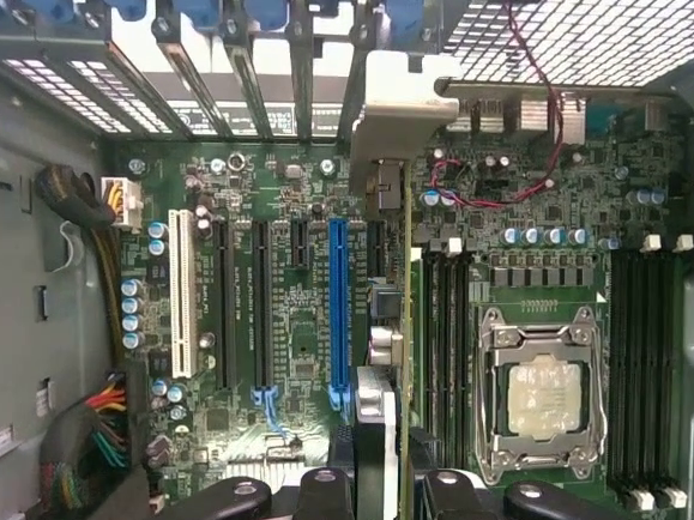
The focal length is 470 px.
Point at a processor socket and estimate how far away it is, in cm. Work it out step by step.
Pixel: (539, 418)
Opposite edges: (537, 324), (542, 467)
Apparent span = √((542 - 537)² + (467 - 324)²) = 143 px
Physical span ≈ 8.3 cm
Depth = focal length × physical span / apparent span = 470 × 8.3 / 143 = 27.3 cm
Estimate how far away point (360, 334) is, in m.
0.26
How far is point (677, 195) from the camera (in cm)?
27.4
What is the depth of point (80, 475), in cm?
19.1
